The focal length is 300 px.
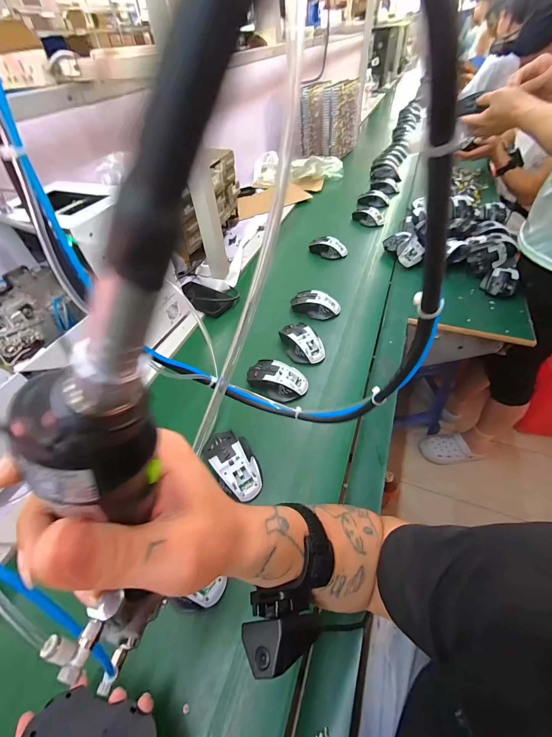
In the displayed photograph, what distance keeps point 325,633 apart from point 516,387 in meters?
0.946

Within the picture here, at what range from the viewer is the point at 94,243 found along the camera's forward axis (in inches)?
18.42

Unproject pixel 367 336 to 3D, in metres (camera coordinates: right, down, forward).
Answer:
(0.199, -0.068, 0.656)

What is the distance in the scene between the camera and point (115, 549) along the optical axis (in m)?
0.108

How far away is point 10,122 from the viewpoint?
138 mm

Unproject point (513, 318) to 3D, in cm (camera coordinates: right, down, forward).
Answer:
(52.7, -11.1, 67.1)

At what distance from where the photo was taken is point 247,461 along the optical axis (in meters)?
0.453

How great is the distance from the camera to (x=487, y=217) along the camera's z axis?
3.156ft

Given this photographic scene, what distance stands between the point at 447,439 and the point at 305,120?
5.209 ft

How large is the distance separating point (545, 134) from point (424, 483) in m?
1.114

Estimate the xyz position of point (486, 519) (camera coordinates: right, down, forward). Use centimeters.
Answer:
(80.7, 57.8, 115.5)

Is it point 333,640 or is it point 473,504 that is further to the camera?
point 473,504

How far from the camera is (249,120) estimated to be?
1.378 metres

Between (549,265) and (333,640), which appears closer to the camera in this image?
(333,640)

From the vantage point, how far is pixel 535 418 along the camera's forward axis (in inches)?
49.65

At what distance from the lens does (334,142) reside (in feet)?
4.846

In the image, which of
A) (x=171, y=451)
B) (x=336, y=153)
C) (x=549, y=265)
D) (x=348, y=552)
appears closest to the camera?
(x=171, y=451)

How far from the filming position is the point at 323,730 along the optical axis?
290mm

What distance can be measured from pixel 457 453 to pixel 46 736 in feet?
4.381

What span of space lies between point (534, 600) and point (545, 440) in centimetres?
166.4

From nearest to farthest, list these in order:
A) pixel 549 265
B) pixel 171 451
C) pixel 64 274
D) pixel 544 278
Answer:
1. pixel 171 451
2. pixel 64 274
3. pixel 549 265
4. pixel 544 278

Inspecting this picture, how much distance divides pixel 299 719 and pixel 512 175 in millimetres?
1593
